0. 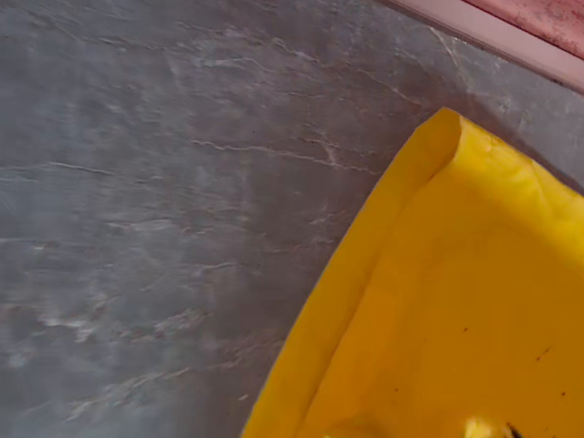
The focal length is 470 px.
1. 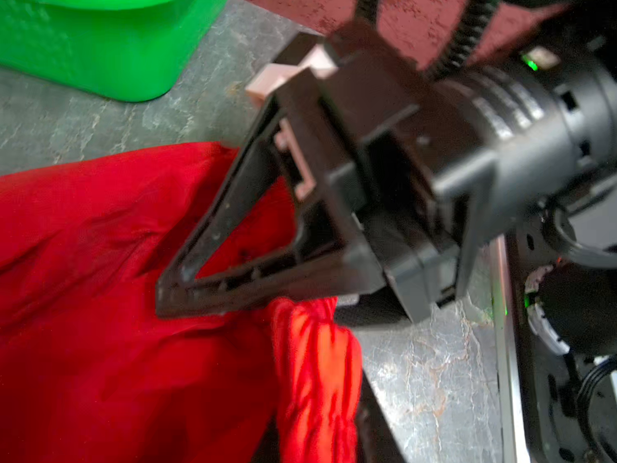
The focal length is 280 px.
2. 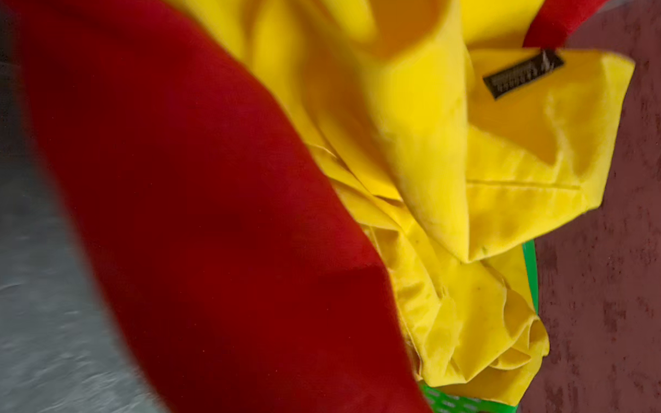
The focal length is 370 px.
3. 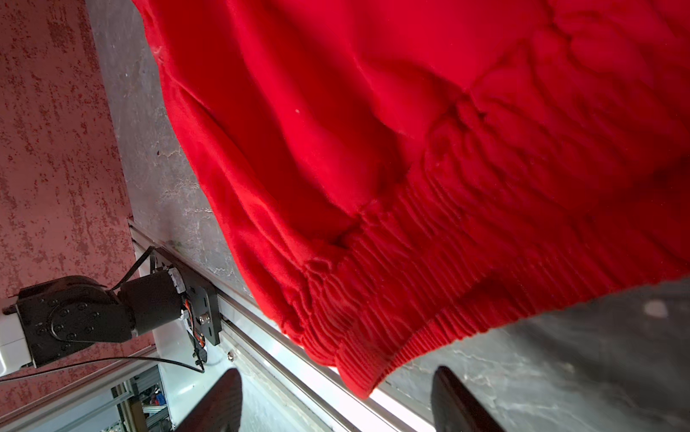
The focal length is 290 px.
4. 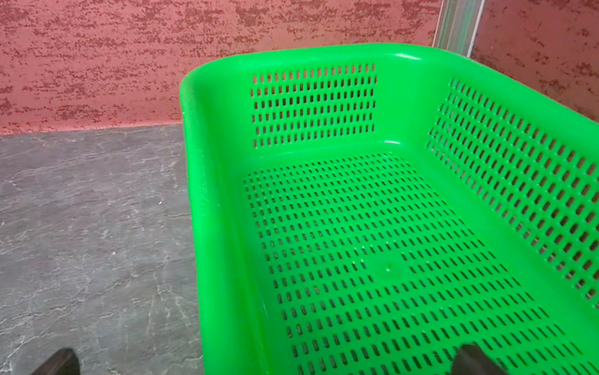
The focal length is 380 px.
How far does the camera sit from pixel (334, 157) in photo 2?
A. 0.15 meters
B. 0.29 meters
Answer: A
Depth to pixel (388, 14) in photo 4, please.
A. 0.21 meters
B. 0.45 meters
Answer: B
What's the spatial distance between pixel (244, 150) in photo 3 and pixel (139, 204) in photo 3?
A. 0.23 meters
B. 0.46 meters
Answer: B
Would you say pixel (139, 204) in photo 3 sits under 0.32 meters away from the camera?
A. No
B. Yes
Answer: A
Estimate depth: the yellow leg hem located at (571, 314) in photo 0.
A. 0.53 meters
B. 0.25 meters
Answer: B
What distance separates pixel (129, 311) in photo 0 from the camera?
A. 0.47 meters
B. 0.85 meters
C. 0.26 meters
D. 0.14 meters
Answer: C
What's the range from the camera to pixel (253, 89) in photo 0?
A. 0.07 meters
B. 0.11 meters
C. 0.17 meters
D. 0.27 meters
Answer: D
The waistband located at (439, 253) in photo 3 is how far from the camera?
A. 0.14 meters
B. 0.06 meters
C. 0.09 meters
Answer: C
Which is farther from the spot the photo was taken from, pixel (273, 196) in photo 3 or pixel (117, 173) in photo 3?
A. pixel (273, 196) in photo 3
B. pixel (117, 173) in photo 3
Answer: B
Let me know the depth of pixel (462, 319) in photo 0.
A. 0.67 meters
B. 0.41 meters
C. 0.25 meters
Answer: C
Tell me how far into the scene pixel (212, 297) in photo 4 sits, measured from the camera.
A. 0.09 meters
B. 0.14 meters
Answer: B
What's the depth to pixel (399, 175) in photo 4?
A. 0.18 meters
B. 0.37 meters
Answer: B
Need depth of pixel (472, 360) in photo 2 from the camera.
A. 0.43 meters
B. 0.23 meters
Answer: B
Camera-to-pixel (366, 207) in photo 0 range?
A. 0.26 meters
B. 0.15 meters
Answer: A
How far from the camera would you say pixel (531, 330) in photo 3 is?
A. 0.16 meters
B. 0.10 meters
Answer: B
